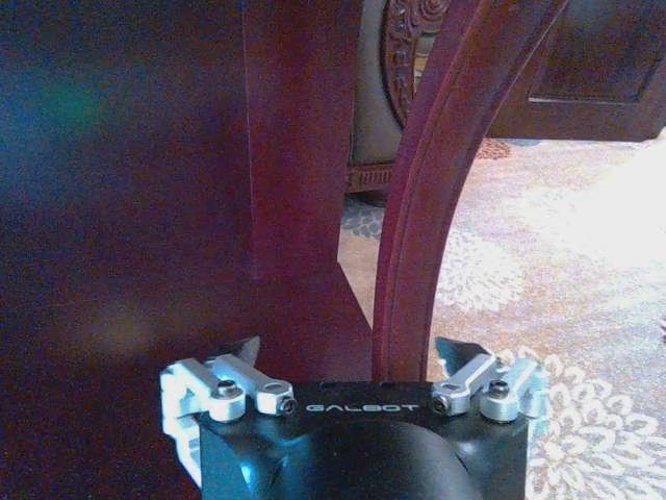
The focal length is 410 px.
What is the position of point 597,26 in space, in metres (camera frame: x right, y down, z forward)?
(1.056, -0.886, 1.590)

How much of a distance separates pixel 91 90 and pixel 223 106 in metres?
0.187

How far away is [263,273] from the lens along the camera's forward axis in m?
0.846

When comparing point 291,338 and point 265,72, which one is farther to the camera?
point 291,338

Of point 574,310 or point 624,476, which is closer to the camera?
point 624,476

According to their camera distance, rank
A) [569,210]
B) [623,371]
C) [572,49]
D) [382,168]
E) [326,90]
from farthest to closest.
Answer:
[572,49] > [569,210] > [382,168] > [623,371] > [326,90]

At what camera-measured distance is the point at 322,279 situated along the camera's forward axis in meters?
0.865

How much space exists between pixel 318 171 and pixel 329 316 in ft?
0.906

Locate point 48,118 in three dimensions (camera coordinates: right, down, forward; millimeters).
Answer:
(-406, -194, 584)

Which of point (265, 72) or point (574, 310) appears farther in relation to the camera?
point (574, 310)

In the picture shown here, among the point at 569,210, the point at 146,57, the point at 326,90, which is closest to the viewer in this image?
the point at 146,57

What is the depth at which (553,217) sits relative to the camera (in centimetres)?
129.7

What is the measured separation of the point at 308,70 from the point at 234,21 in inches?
5.16

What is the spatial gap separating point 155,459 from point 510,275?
0.889 metres

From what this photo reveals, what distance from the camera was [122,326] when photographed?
723 millimetres

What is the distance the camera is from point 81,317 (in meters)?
0.727

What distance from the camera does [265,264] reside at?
0.836 meters

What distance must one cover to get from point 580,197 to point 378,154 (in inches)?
32.09

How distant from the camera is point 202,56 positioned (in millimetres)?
602

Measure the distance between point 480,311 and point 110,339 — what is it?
761 millimetres

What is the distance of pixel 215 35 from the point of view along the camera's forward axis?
59.3 cm

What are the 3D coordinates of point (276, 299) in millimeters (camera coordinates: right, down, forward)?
(-105, 94, 811)

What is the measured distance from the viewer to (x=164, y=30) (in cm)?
57.2
